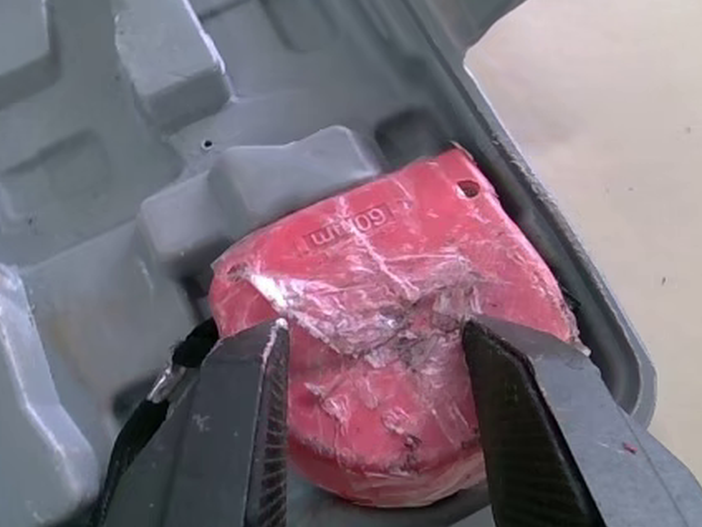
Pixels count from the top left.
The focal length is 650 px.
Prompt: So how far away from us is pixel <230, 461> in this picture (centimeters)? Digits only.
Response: 6.3

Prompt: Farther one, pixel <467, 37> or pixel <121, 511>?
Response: pixel <467, 37>

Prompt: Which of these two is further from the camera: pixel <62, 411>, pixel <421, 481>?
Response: pixel <62, 411>

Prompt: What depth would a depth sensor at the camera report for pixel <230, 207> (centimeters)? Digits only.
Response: 12.8

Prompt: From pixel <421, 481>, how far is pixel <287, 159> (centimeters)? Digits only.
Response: 6.6

